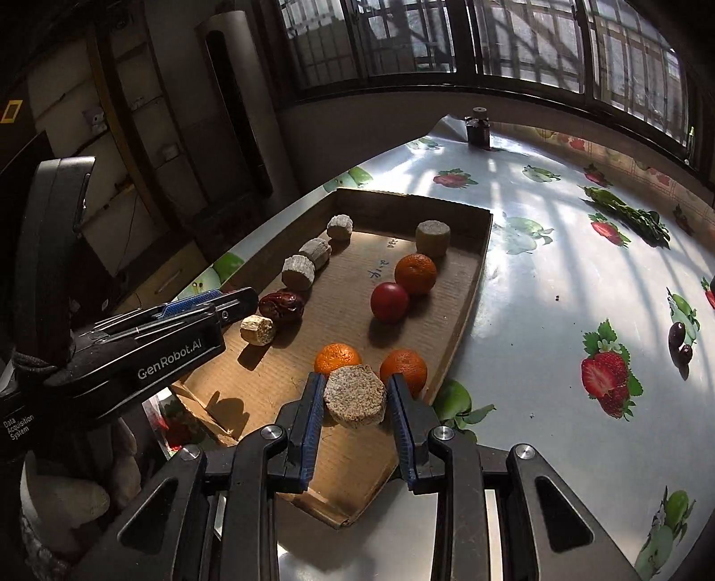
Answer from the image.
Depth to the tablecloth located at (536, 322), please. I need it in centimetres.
19.4
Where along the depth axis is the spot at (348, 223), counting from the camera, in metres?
0.298
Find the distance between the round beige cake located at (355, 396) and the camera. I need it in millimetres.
112
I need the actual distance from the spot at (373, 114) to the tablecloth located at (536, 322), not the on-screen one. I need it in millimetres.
1540
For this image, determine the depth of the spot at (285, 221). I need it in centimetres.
33.9
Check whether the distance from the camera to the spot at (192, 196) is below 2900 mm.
Yes.
